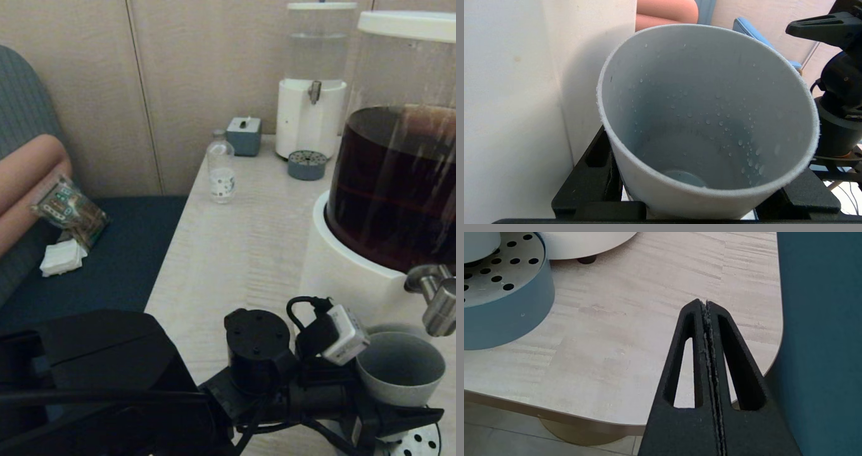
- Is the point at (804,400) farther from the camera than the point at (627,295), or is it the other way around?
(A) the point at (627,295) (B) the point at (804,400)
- (B) the point at (804,400)
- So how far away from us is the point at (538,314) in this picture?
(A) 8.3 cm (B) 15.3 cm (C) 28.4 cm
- (C) 28.4 cm
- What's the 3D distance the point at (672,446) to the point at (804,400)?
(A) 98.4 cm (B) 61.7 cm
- (B) 61.7 cm
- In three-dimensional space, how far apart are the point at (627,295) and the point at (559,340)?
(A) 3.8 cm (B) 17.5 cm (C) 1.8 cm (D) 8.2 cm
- (D) 8.2 cm
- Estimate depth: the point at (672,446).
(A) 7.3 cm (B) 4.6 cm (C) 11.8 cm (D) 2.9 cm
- (A) 7.3 cm
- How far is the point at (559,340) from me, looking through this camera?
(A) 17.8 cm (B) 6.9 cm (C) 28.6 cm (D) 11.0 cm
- (C) 28.6 cm
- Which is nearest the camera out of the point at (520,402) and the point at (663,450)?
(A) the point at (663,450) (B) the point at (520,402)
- (A) the point at (663,450)
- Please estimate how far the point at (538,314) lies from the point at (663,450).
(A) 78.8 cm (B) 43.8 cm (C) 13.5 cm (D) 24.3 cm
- (D) 24.3 cm
